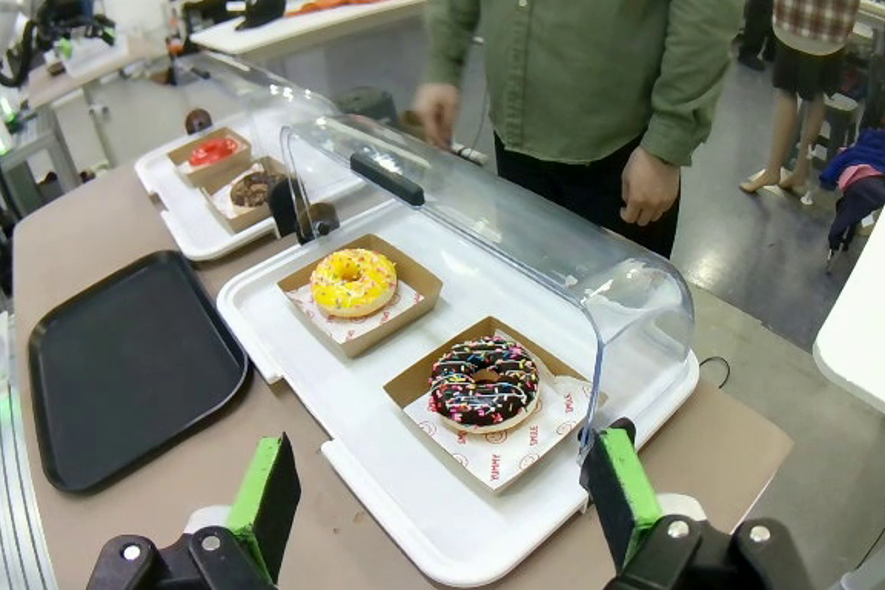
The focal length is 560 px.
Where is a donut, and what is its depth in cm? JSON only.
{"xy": [483, 381], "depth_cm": 45.5}
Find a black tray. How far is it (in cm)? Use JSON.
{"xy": [137, 358], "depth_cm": 55.6}
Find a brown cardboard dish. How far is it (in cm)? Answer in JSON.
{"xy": [411, 274], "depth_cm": 60.4}
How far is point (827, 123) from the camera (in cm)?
203.2
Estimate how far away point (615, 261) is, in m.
0.37
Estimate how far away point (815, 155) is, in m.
2.11
